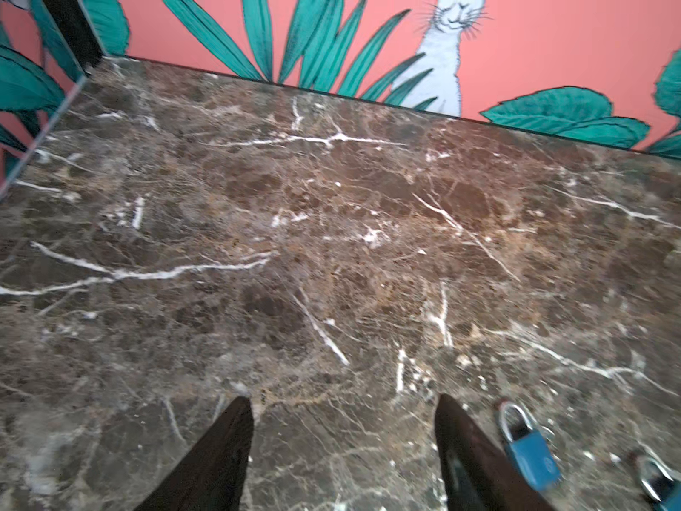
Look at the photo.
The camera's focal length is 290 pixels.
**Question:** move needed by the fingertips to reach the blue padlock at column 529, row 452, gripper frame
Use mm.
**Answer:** Right by 173 mm; down by 182 mm; forward by 89 mm

